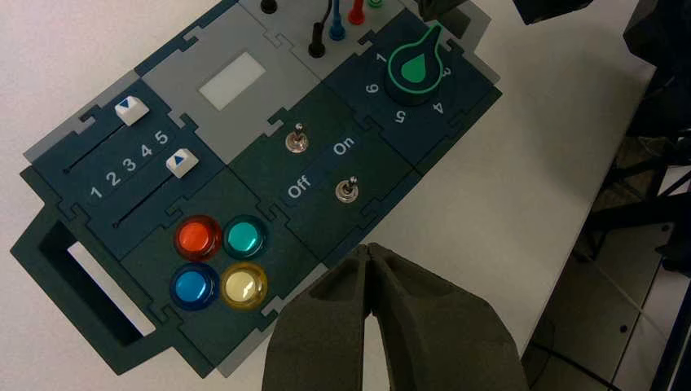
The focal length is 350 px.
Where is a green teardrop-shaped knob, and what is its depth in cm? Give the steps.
Location: (413, 71)
Opposite edges: (388, 64), (442, 64)
Apparent span = 442 − 388 = 54 px
Physical span ≈ 4.0 cm
Depth = focal length × physical span / apparent span = 350 × 4.0 / 54 = 25.9 cm
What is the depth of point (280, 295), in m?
0.247
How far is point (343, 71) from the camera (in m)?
0.281
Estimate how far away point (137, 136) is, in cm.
26.1
